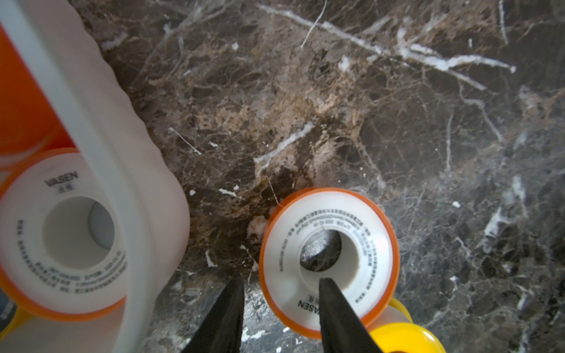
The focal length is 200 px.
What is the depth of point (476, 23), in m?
0.13
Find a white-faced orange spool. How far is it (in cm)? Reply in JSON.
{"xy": [312, 211], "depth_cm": 10.0}
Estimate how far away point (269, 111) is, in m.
0.12
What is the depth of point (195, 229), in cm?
11.9
